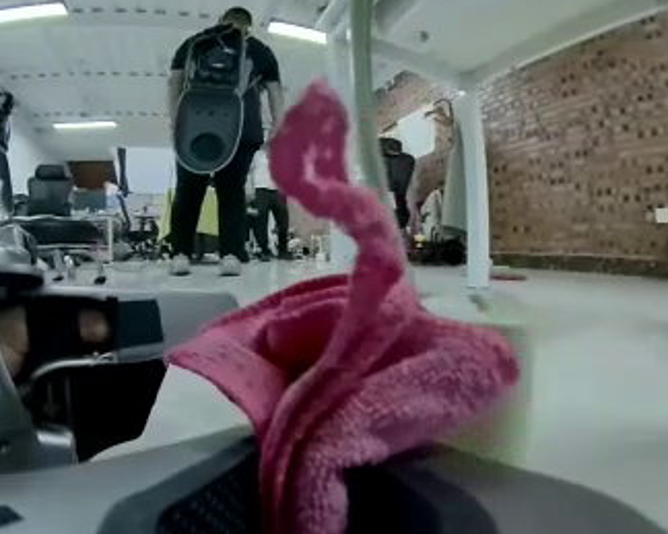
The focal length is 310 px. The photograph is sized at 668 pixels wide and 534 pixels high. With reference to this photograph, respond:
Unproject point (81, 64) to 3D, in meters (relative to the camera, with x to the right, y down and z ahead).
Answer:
(-3.555, -2.955, 3.163)

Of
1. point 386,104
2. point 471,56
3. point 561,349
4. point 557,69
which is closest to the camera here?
point 561,349

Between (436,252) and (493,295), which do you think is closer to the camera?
(493,295)

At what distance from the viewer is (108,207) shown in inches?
183.34

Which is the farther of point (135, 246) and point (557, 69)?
point (135, 246)

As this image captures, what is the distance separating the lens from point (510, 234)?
250.5cm

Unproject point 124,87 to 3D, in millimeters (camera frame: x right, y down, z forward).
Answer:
(-3347, -2966, 3997)

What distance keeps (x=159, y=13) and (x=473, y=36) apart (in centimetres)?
379.1

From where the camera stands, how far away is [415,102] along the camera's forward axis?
11.244 ft

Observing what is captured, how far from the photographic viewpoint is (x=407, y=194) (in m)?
2.794

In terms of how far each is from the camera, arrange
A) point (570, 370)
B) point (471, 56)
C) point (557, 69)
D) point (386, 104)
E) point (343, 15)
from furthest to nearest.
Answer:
1. point (386, 104)
2. point (557, 69)
3. point (471, 56)
4. point (343, 15)
5. point (570, 370)

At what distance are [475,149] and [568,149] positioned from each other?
1.749 m

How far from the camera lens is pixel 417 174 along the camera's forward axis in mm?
3419

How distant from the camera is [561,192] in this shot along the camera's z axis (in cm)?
207.7

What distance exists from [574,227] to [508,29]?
189.7cm

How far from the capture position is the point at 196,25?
2857mm

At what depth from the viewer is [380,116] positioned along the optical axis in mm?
4073

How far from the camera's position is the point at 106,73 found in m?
3.525

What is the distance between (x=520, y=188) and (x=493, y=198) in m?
0.278

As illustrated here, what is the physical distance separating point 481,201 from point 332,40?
0.648 m

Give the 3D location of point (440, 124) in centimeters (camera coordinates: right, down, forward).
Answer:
(99.0, -130.2, 267.7)

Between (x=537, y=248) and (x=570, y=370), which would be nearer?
(x=570, y=370)

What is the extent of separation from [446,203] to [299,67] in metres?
3.289
